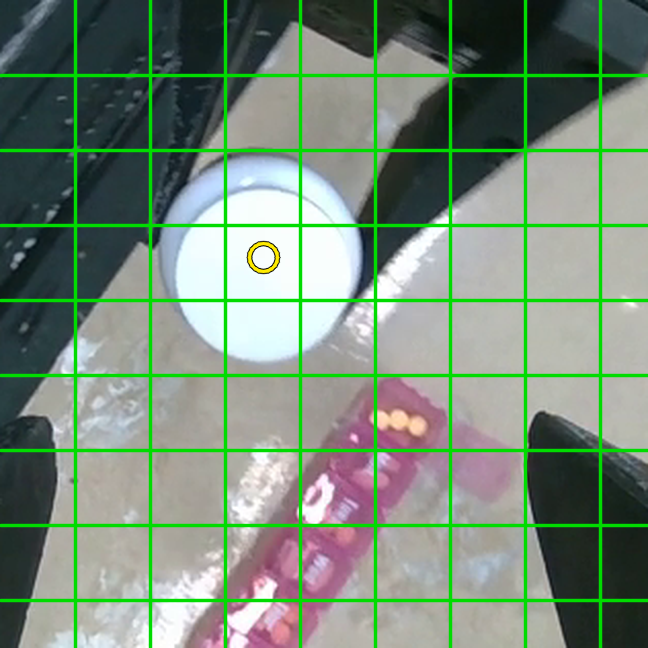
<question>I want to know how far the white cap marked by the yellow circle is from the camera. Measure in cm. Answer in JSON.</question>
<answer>{"estimate_cm": 17.4}</answer>
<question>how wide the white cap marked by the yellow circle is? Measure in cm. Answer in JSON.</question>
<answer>{"estimate_cm": 4.7}</answer>
